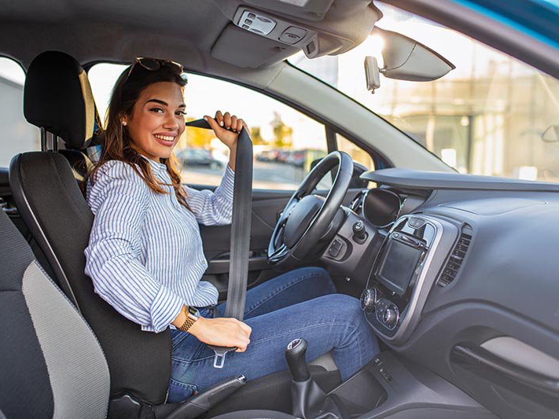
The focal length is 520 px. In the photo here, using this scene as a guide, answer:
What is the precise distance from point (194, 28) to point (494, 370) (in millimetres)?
1645

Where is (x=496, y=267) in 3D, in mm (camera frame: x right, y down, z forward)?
(495, 133, 1187)

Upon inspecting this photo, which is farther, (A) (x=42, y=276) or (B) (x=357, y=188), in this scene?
(B) (x=357, y=188)

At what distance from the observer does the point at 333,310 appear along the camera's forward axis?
1.54 m

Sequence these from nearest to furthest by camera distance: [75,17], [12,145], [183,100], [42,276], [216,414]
[42,276]
[216,414]
[183,100]
[75,17]
[12,145]

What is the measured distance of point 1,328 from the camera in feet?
3.13

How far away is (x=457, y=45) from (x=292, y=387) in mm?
973

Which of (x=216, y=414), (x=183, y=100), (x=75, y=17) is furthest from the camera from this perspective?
(x=75, y=17)

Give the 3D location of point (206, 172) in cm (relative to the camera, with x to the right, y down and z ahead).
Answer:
(-46, -23, 328)

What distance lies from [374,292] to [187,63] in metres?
1.37

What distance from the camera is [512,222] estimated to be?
126 cm

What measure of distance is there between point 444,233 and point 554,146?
1.59ft

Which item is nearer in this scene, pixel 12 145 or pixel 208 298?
pixel 208 298

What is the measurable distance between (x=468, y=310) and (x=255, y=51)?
1.28m

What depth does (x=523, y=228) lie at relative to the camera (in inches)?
48.2

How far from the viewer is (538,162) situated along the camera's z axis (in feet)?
5.73

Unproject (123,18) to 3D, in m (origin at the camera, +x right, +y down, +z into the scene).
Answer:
(-0.61, -0.75, 2.06)

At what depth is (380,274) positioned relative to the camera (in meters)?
1.57

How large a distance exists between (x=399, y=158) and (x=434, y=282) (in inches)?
41.7

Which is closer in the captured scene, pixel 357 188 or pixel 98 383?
pixel 98 383

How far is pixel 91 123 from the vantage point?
1.77 meters

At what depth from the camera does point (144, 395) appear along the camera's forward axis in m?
1.37

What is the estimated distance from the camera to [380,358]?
5.26 feet
